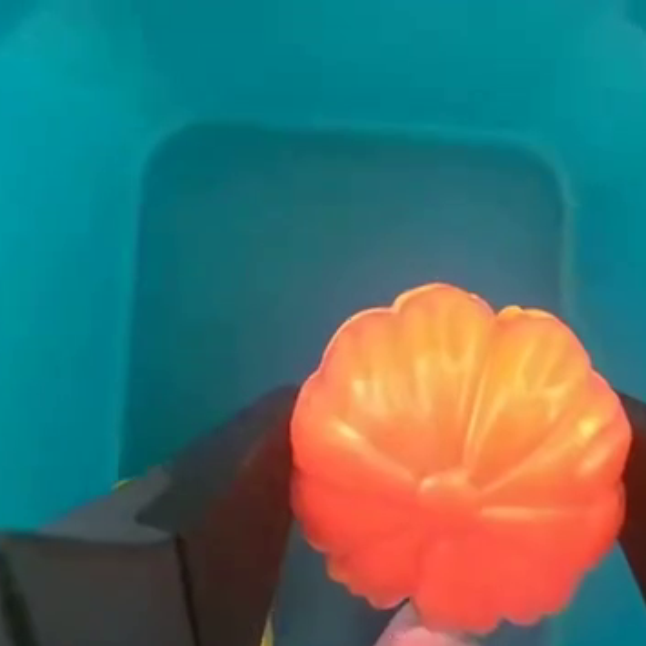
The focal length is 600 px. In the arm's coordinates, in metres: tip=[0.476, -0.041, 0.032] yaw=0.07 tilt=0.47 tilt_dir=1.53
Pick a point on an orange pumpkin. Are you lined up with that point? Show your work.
Orange pumpkin: at (463, 428)
Going straight down, the gripper lands at: (434, 427)
Gap right in the image ≈ 0.000 m
Gap up in the image ≈ 0.002 m
Image right, in the arm's axes = (cos(yaw), sin(yaw)) = (cos(0.07), sin(0.07)) = (0.998, 0.070)
Image up, in the arm's axes = (-sin(yaw), cos(yaw)) = (-0.070, 0.998)
Move = gap right × image right + gap up × image up = 0.000 × (0.998, 0.070) + 0.002 × (-0.070, 0.998) = (0.000, 0.002) m
New position = tip + move = (0.476, -0.041) + (0.000, 0.002) = (0.476, -0.039) m
Distance to move = √(0.000² + 0.002²) = 0.002 m
Lined up (within 0.02 m)? 0.002 < 0.02, so yes
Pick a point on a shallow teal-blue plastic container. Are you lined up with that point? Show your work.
Shallow teal-blue plastic container: at (188, 171)
Going straight down, the gripper lands at: (434, 427)
Gap right in the image ≈ -0.056 m
Gap up in the image ≈ 0.060 m
Image right, in the arm's axes = (cos(yaw), sin(yaw)) = (cos(0.07), sin(0.07)) = (0.998, 0.070)
Image up, in the arm's axes = (-sin(yaw), cos(yaw)) = (-0.070, 0.998)
Move = gap right × image right + gap up × image up = -0.056 × (0.998, 0.070) + 0.060 × (-0.070, 0.998) = (-0.060, 0.056) m
New position = tip + move = (0.476, -0.041) + (-0.060, 0.056) = (0.416, 0.015) m
Distance to move = √((-0.060)² + 0.056²) = 0.082 m
Lined up (within 0.02 m)? 0.082 ≥ 0.02, so no
